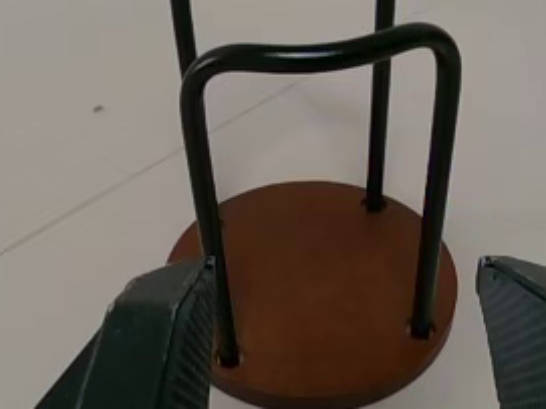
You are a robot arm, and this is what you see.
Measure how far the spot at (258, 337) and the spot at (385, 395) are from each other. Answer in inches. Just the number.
1.7
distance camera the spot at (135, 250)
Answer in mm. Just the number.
315
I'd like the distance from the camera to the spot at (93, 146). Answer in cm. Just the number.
37.2
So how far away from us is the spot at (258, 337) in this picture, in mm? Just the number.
255
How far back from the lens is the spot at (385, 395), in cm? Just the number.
24.3
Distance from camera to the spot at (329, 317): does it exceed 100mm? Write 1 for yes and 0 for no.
1
